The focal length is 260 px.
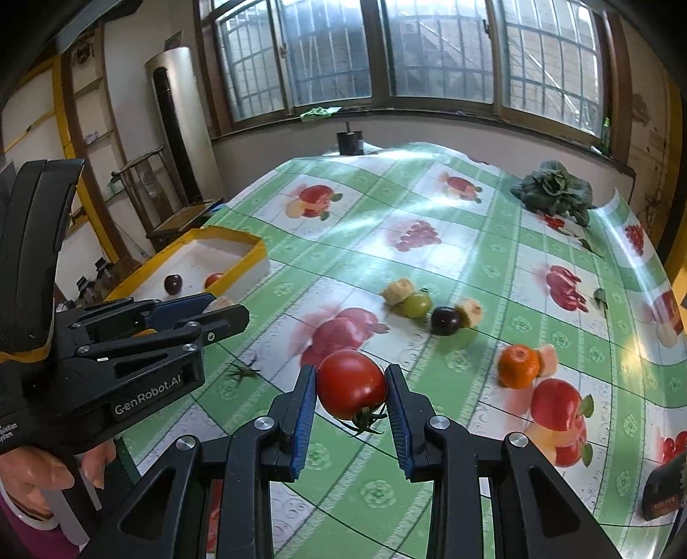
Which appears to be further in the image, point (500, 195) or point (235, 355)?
point (500, 195)

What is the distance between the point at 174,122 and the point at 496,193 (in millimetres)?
1948

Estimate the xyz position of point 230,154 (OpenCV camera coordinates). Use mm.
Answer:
(-900, -1182, 1683)

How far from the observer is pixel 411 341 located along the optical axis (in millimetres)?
230

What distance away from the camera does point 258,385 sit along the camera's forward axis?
0.213m

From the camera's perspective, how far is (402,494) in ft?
0.459

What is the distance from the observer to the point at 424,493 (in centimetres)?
13.8

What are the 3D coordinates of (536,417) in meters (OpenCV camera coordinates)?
(0.152, 0.089, 0.157)

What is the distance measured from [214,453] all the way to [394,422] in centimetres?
6.5

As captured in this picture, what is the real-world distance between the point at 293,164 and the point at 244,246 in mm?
272

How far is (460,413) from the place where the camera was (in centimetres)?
17.5

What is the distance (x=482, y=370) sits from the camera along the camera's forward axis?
0.650 feet

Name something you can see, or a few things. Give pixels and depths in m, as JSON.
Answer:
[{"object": "tomato", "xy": [351, 384], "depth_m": 0.106}]

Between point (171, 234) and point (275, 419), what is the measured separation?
1635 mm

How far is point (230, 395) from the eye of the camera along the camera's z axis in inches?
8.19

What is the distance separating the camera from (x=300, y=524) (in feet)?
0.425

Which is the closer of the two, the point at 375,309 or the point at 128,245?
the point at 375,309

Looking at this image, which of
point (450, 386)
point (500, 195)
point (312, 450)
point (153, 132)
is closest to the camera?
point (312, 450)
